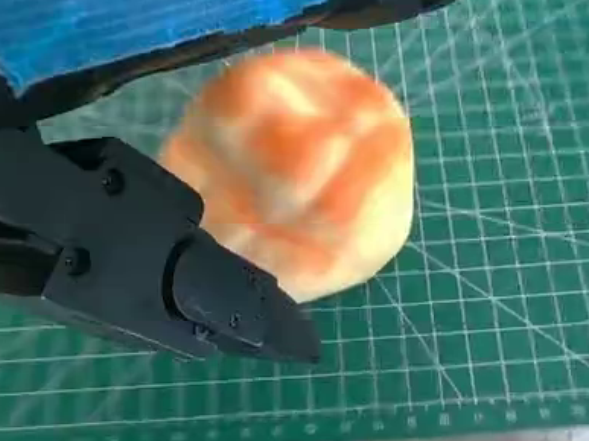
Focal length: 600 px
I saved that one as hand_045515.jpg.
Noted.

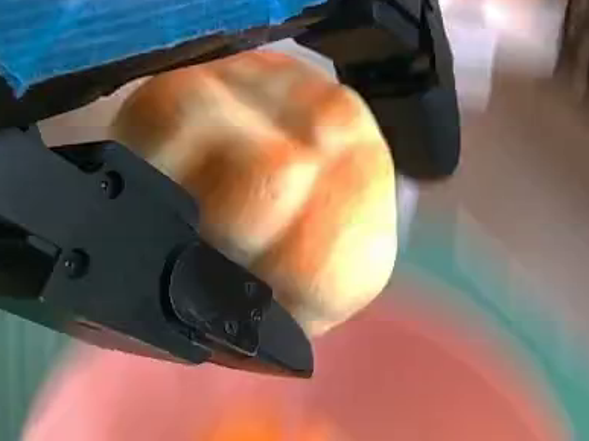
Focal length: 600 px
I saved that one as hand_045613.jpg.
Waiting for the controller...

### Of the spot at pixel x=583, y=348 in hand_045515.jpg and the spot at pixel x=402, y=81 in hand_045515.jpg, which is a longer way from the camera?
The spot at pixel x=402, y=81 in hand_045515.jpg.

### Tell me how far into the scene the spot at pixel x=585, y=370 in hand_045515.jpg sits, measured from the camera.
About 172 mm.

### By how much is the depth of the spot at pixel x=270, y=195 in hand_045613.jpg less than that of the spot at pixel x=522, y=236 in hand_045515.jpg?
71 mm.

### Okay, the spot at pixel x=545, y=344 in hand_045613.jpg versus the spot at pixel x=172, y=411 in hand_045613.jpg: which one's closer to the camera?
The spot at pixel x=172, y=411 in hand_045613.jpg.

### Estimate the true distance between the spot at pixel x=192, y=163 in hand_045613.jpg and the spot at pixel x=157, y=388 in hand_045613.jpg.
About 169 mm.

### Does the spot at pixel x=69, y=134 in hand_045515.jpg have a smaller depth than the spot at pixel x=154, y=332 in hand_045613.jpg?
No.

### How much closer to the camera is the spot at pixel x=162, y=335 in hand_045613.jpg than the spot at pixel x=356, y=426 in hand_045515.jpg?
84 mm.

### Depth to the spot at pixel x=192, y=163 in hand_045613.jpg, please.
About 121 mm.

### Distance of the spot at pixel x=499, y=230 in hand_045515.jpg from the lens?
About 188 mm.

